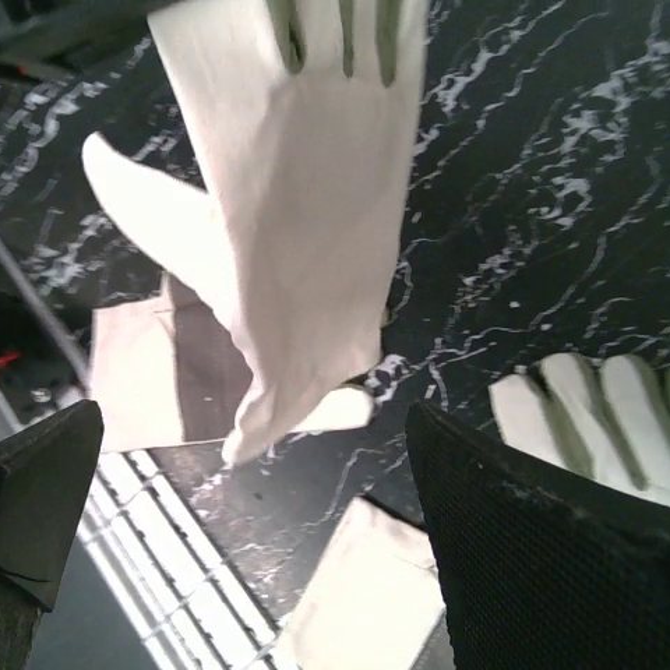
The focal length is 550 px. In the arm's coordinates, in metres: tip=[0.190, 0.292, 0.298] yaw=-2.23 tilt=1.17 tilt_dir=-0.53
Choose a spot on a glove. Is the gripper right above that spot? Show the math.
Glove: pixel (627, 433)
Spot straight below the gripper: (372, 467)
Gap right in the picture ~ 0.168 m
Gap up in the picture ~ 0.018 m
Picture right, in the arm's axes = (cos(yaw), sin(yaw)) = (cos(-2.23), sin(-2.23)) = (-0.612, -0.790)
Picture up, in the arm's axes = (-sin(yaw), cos(yaw)) = (0.790, -0.612)
Move = gap right * picture right + gap up * picture up = 0.168 * (-0.612, -0.790) + 0.018 * (0.790, -0.612) = (-0.089, -0.144) m
New position = tip + move = (0.190, 0.292) + (-0.089, -0.144) = (0.101, 0.148) m
Length of the move = sqrt((-0.089)**2 + (-0.144)**2) = 0.169 m
Lined up (within 0.02 m)? 0.169 >= 0.02, so no
